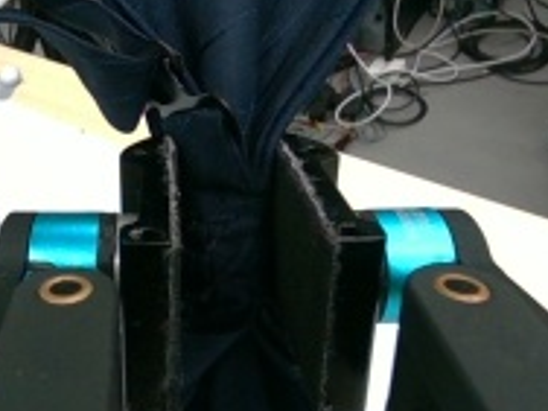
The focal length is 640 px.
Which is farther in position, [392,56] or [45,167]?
[392,56]

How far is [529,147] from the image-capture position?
1.334 metres

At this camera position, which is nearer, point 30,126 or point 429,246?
point 429,246

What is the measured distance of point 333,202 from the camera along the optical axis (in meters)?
0.088

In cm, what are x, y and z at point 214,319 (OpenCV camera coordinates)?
(-0.9, 1.6, 9.3)

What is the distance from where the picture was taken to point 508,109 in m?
1.415

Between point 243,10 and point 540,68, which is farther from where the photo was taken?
point 540,68

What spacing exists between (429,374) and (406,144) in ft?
4.379

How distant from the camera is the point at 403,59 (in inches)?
59.69

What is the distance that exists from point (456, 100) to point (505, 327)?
1.448 metres

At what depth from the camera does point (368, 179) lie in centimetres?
41.0

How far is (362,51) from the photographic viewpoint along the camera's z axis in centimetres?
154.4

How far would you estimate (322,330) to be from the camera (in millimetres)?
83

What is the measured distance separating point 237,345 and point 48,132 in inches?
15.29

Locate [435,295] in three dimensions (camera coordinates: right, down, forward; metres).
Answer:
(0.017, 0.010, 0.074)

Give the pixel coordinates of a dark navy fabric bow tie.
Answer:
(240, 4)

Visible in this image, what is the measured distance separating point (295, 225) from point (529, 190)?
1250 millimetres

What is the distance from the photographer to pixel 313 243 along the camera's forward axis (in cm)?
8.5
